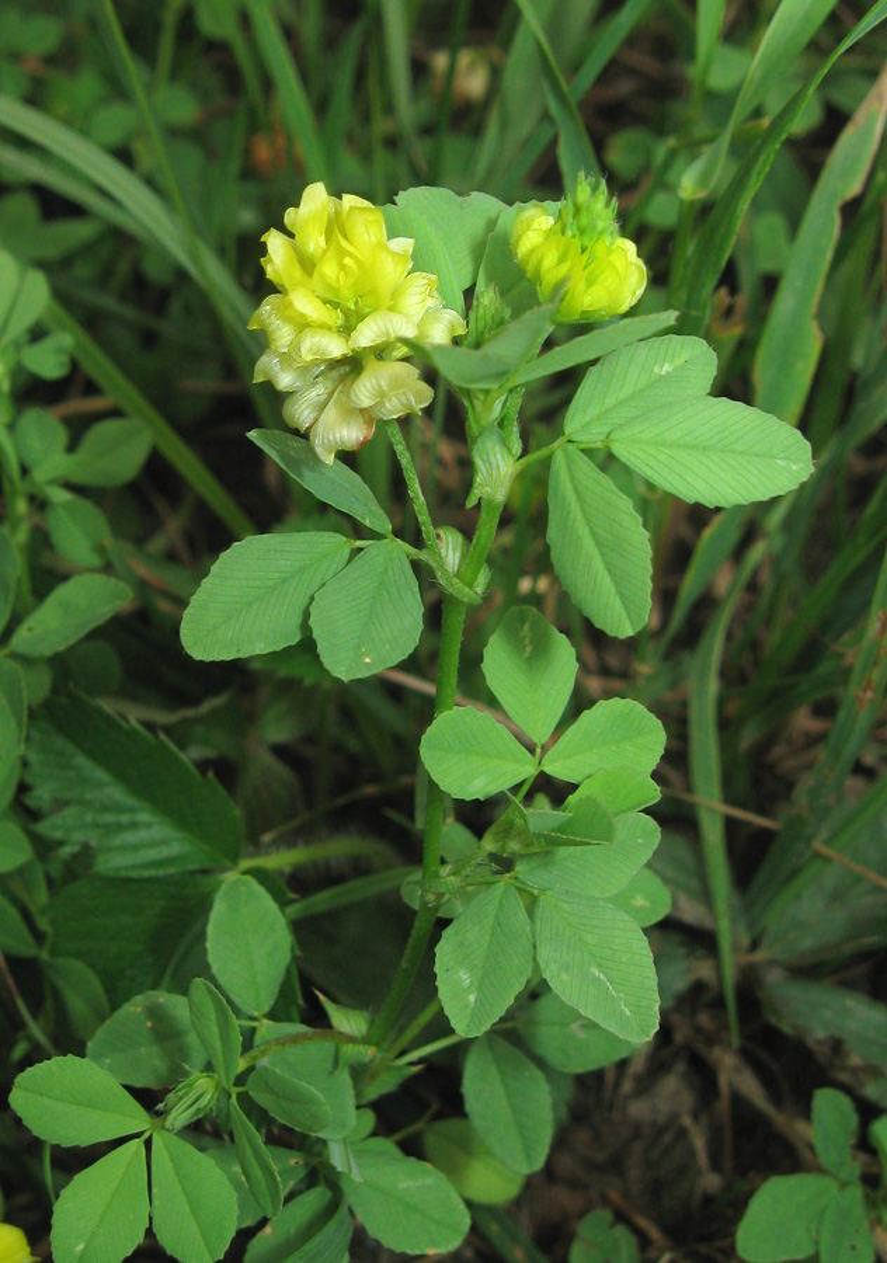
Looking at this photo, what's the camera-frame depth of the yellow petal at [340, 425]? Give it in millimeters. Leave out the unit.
113
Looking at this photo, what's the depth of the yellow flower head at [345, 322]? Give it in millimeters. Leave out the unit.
114
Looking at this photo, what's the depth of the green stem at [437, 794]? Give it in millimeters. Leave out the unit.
126
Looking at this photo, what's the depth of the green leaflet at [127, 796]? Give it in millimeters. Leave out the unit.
163
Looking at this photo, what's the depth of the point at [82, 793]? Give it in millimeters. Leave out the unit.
163
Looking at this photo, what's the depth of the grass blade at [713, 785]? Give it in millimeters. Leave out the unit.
172
